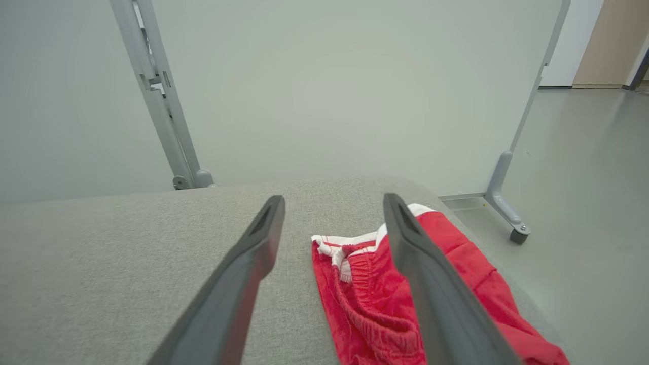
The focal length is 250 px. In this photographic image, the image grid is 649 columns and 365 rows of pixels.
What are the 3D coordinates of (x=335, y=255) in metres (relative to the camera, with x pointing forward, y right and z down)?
(0.228, 0.011, 0.067)

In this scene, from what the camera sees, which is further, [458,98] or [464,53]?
[458,98]

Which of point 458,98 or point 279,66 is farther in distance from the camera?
point 458,98

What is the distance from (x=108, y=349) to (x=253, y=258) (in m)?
0.20

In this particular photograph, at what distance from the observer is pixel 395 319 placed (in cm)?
16.3

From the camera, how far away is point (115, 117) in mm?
582

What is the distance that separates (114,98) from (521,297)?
808 millimetres

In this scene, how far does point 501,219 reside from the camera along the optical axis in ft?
2.92

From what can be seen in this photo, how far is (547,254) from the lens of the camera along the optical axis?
705mm

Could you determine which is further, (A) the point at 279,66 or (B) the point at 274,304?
(A) the point at 279,66

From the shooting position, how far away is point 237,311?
6.4 cm

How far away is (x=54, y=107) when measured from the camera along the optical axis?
549 mm

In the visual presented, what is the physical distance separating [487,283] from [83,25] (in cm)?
79.9

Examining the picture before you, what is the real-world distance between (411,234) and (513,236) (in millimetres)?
869

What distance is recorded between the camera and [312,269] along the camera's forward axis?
0.817 feet

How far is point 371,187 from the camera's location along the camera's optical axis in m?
0.39

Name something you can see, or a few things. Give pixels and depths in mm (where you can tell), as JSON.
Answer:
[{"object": "grey metal post", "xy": [152, 91], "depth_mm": 571}, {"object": "grey floor", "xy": [582, 202]}, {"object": "garment", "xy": [375, 304], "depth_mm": 189}]

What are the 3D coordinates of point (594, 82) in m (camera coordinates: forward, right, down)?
(2.134, 2.444, -0.912)
